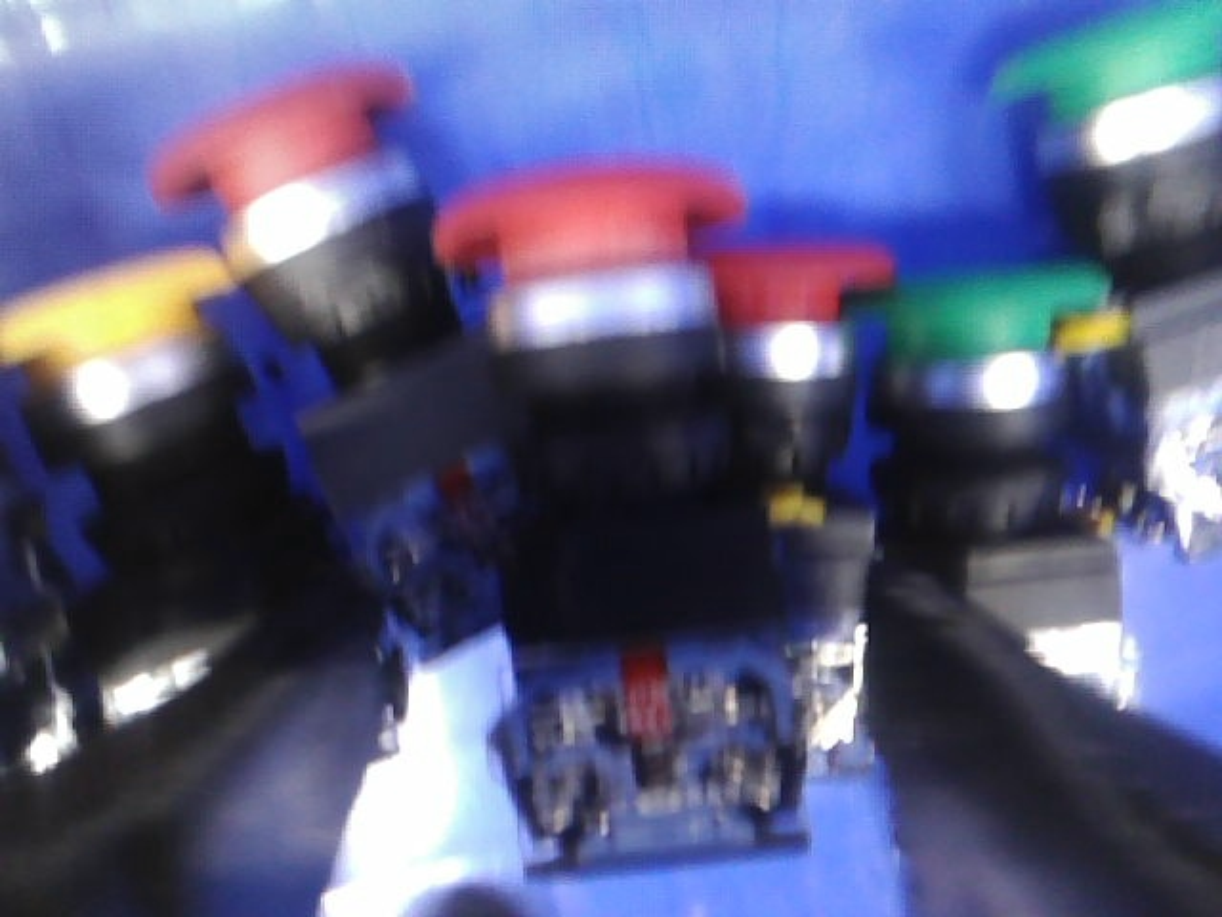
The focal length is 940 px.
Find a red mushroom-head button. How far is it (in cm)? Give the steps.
Location: (787, 281)
Edge pixels: (800, 248), (806, 320)
Apparent size = sqrt((806 - 800)^2 + (320 - 248)^2) = 72 px
True size: about 1.0 cm
Distance = focal length * true size / apparent size = 940 * 1.0 / 72 = 13.1 cm
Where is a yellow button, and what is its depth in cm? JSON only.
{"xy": [1083, 333], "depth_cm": 14.0}
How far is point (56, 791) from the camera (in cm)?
6.7
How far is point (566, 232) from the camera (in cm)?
10.6
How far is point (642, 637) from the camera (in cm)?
10.2
